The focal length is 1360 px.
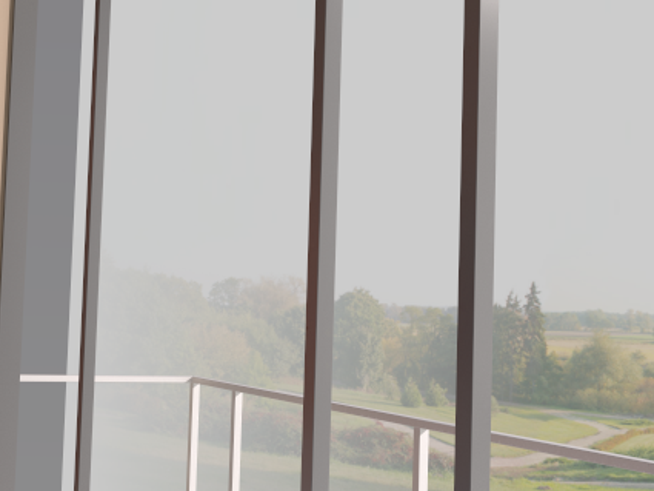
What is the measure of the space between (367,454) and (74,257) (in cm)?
597

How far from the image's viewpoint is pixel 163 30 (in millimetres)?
22982

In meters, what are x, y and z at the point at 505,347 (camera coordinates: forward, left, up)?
(21.41, -2.76, -1.57)

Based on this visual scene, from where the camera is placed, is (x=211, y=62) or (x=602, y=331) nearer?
(x=602, y=331)

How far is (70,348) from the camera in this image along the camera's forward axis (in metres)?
23.1

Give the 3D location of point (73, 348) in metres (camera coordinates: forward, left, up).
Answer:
(23.08, 4.31, -1.75)

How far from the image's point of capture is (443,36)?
21.9 metres

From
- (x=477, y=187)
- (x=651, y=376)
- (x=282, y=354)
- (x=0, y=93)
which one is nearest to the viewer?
(x=477, y=187)

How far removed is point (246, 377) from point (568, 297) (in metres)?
5.32

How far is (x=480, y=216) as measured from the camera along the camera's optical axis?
7.22 ft

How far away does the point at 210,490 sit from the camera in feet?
73.5

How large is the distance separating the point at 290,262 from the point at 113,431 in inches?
164

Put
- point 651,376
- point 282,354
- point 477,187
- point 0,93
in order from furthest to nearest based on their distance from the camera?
point 282,354 → point 651,376 → point 0,93 → point 477,187

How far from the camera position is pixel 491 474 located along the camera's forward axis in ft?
70.1

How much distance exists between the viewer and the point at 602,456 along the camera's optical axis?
3059 mm

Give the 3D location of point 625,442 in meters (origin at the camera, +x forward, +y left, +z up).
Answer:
(20.93, -4.48, -2.95)

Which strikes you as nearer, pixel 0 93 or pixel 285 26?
pixel 0 93

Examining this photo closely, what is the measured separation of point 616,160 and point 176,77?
7.36m

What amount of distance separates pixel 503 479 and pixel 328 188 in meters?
19.2

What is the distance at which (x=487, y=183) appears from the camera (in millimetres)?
2208

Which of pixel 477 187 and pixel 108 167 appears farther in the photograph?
pixel 108 167

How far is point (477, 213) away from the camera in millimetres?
2199

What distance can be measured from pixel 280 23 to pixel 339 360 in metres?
5.63
